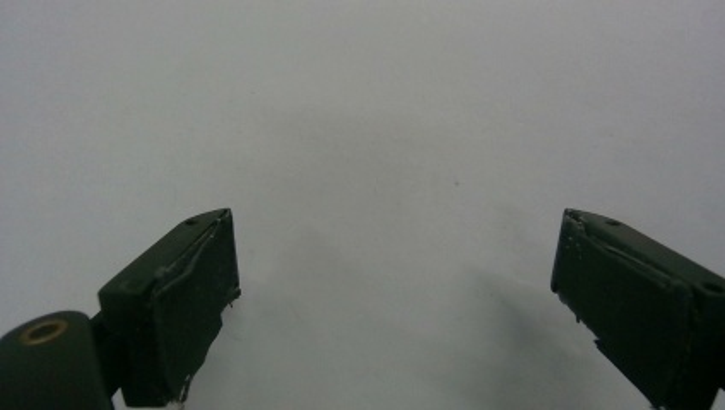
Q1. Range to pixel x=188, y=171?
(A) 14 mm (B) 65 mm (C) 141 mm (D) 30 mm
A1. (C)

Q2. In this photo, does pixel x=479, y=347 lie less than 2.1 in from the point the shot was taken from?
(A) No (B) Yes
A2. (A)

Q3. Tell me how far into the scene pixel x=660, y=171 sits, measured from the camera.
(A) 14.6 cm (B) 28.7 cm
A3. (A)

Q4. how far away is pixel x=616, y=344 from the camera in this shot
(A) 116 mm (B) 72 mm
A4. (B)

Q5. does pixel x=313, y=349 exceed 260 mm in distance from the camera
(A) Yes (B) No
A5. (B)

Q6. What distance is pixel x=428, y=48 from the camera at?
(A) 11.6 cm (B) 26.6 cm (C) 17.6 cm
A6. (C)

